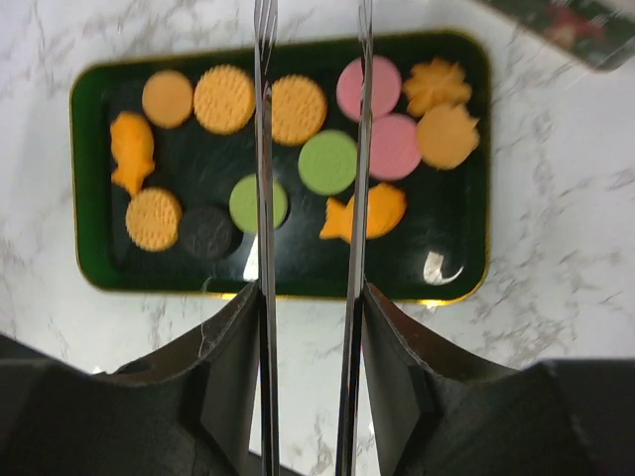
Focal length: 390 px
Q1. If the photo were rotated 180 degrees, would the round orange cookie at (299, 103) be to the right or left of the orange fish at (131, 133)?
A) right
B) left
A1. B

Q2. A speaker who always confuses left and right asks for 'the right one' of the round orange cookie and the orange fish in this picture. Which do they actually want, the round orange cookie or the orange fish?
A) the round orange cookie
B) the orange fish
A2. B

